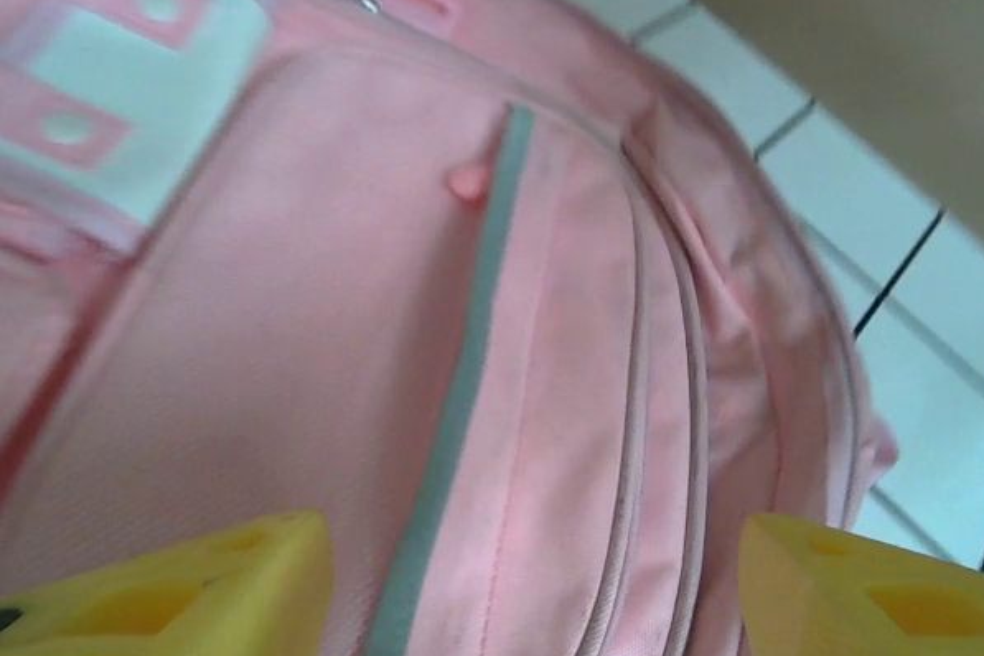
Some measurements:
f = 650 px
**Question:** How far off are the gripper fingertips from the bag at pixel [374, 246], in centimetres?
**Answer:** ~13.5 cm

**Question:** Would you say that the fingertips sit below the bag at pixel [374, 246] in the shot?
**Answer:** yes

